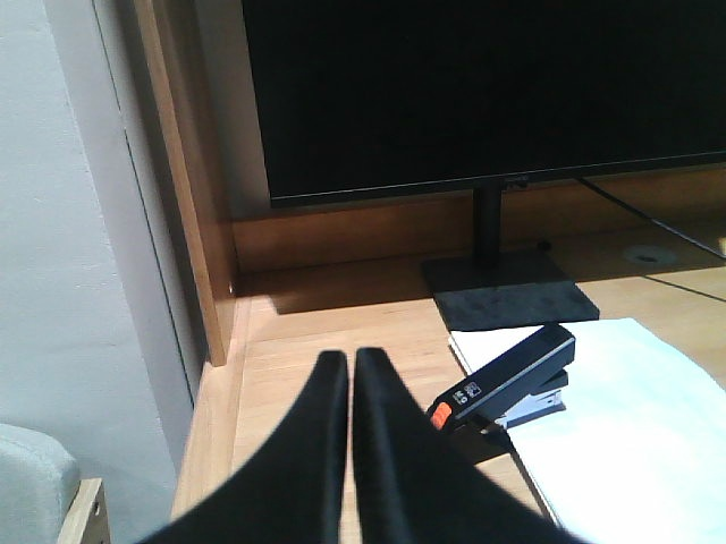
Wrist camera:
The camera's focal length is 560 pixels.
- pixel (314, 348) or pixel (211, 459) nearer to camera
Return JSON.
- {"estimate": "pixel (211, 459)"}
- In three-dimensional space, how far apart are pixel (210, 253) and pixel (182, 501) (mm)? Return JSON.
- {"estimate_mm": 249}
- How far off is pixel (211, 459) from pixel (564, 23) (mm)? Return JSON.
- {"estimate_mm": 529}
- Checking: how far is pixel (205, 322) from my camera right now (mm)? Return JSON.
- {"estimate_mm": 584}
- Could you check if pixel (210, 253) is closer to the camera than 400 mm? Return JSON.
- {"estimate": false}
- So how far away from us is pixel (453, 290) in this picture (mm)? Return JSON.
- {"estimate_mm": 683}
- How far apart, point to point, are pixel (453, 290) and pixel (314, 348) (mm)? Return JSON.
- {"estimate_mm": 189}
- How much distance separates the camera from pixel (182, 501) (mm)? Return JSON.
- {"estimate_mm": 440}
